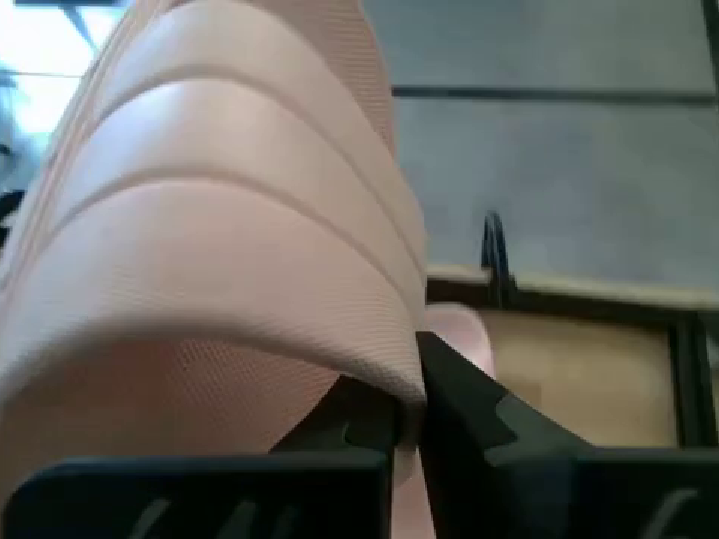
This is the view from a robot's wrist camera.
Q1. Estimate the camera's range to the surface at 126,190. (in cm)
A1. The surface at 126,190 sits about 7.8cm away.

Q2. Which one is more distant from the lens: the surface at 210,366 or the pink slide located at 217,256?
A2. The surface at 210,366.

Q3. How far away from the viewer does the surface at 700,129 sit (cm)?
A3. Roughly 161.1cm from the viewpoint.

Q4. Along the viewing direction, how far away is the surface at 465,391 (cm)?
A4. 7.6cm from the camera.

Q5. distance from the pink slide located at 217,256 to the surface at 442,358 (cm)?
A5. Roughly 4.5cm.

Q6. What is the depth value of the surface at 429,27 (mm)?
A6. Roughly 2168mm.

